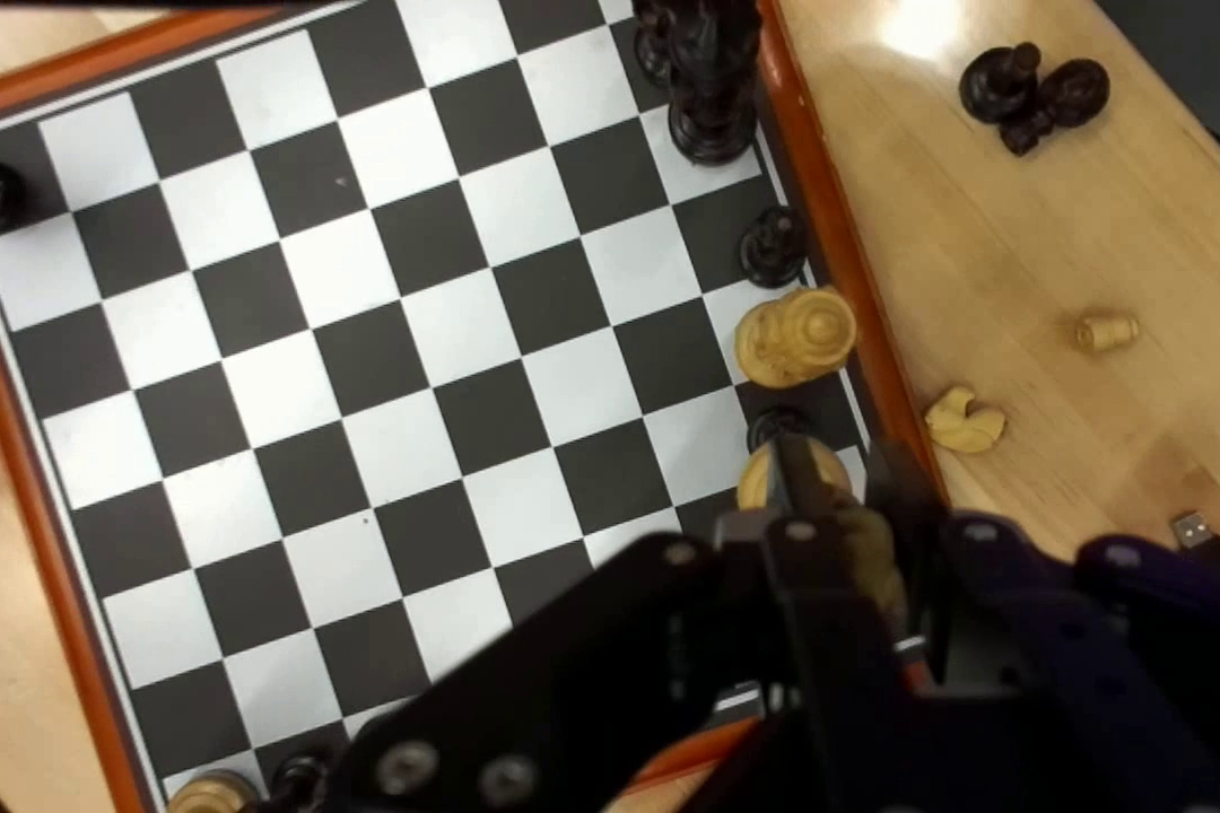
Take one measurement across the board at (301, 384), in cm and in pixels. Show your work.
Real size: about 35.2 cm
Edge pixels: (19, 481), (819, 209)
Apparent size = sqrt((819 - 19)^2 + (481 - 209)^2) = 845 px
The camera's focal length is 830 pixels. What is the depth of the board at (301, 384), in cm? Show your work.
Depth = focal length * real size / apparent size = 830 * 35.2 / 845 = 34.6 cm
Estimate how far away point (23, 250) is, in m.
0.34
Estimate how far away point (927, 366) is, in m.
0.36
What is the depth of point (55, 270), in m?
0.34
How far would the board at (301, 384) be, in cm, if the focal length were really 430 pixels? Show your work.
Depth = focal length * real size / apparent size = 430 * 35.2 / 845 = 17.9 cm
